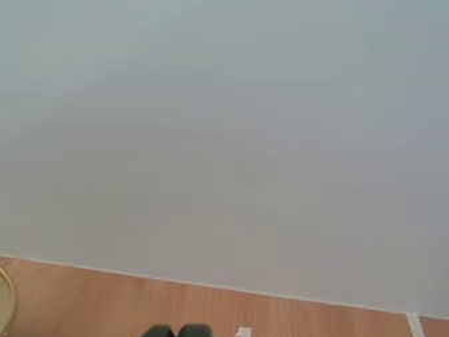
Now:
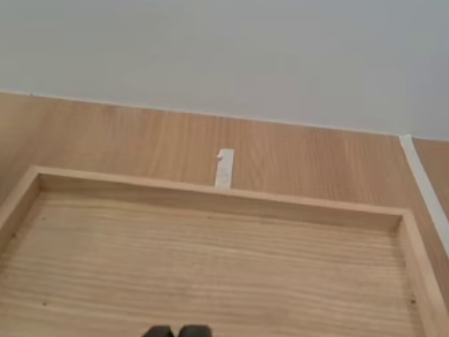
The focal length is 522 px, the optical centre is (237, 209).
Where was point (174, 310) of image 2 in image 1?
out of view
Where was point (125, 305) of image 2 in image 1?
out of view
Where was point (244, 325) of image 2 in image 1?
out of view
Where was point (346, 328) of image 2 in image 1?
out of view
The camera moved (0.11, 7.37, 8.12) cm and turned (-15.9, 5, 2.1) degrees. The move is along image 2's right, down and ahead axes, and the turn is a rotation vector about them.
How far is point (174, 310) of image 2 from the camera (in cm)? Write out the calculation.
Match in image 1: out of view, so can't triangulate
Estimated depth ≈ 28.1 cm
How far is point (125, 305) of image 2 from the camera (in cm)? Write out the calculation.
Match in image 1: out of view, so can't triangulate
Estimated depth ≈ 28.1 cm
